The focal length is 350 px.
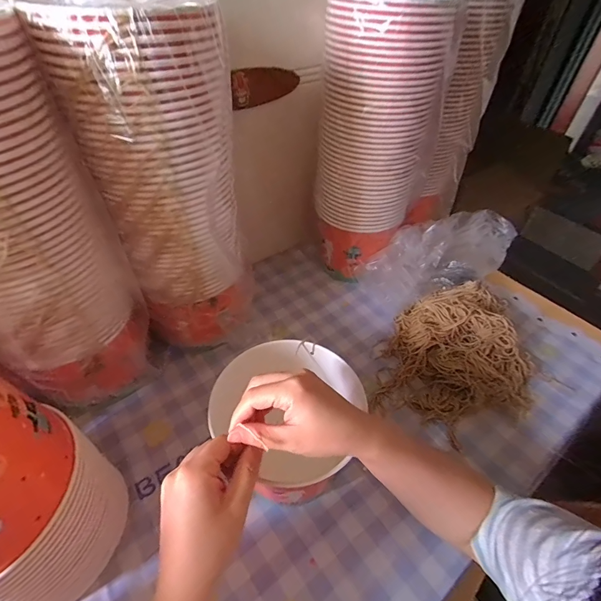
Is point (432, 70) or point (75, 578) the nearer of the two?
point (75, 578)

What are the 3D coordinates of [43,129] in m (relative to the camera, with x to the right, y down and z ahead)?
(-0.219, -0.146, 0.296)

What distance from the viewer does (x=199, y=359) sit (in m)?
0.569

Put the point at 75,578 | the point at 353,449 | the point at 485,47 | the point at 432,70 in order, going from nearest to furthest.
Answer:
the point at 353,449
the point at 75,578
the point at 432,70
the point at 485,47

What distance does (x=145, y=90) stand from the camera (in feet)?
0.941

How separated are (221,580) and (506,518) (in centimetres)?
29.4

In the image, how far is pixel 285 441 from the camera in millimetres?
270

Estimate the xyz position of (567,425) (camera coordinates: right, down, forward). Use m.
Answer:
(0.396, 0.185, 0.514)

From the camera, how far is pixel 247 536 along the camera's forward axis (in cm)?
39.4

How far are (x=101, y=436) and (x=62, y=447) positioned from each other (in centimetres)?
18.1

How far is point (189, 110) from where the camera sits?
0.309 meters

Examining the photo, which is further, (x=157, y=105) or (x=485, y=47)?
(x=485, y=47)

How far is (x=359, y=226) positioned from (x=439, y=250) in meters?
0.162

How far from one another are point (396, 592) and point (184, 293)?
41.7cm

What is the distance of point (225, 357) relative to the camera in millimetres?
570

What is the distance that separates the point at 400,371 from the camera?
0.538 metres

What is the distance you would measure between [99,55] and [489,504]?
51.9 cm

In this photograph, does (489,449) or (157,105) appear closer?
(157,105)

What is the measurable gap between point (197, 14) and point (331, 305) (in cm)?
46.9

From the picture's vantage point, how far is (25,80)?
27.3cm

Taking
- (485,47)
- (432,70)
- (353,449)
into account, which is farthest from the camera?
(485,47)

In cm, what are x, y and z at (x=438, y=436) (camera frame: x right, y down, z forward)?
(19.5, 19.1, 48.8)

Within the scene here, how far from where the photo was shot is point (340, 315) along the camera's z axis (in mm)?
640
